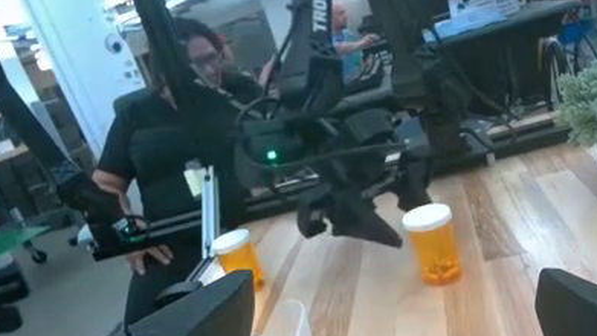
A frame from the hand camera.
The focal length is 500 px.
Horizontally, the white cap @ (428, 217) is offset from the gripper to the right.
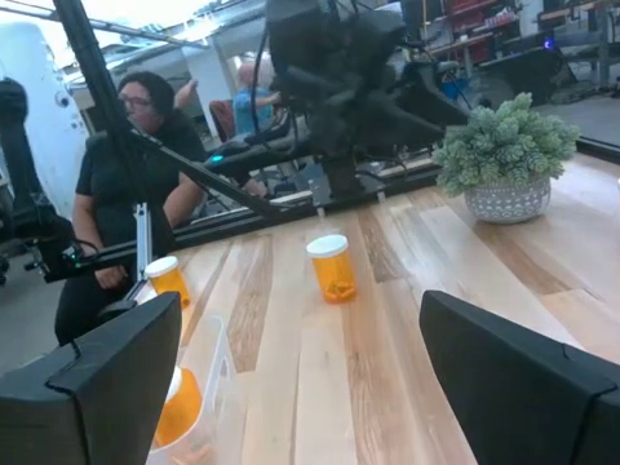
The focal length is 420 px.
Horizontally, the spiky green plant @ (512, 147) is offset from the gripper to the right.
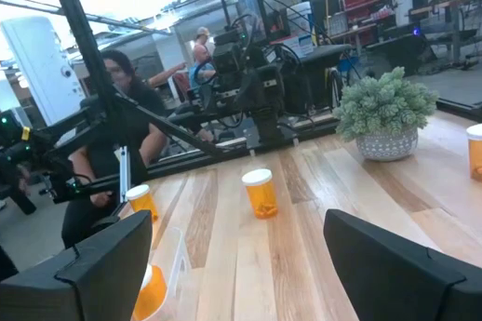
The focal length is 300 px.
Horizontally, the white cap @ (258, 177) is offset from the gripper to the right.
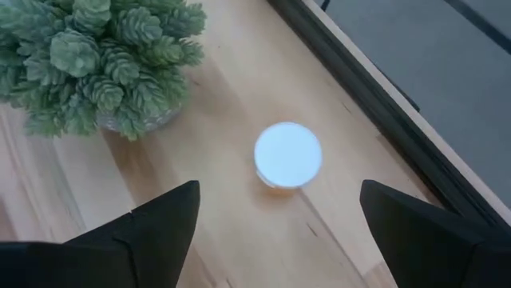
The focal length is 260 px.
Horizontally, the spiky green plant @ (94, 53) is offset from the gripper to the left.
